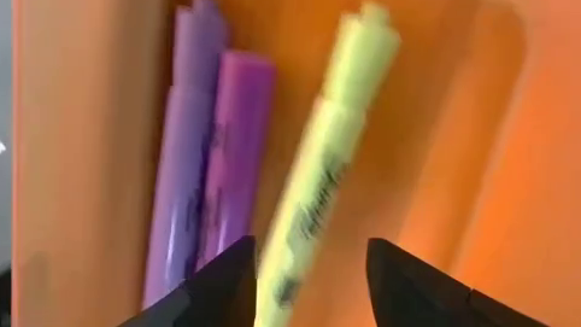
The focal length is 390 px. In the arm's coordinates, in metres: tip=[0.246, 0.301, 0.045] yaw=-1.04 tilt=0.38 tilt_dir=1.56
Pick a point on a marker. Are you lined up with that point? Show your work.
Marker: at (368, 42)
Spot straight below the gripper: (342, 229)
Offset right in the image ≈ 0.010 m
Offset up in the image ≈ 0.060 m
Image right, in the arm's axes = (cos(yaw), sin(yaw)) = (cos(-1.04), sin(-1.04)) = (0.506, -0.862)
Image up, in the arm's axes = (-sin(yaw), cos(yaw)) = (0.862, 0.506)
Move = offset right × image right + offset up × image up = 0.010 × (0.506, -0.862) + 0.060 × (0.862, 0.506) = (0.057, 0.022) m
Target = tip + move = (0.246, 0.301) + (0.057, 0.022) = (0.303, 0.323) m
Distance to move = √(0.057² + 0.022²) = 0.061 m
Lined up (within 0.02 m)? 0.061 ≥ 0.02, so no
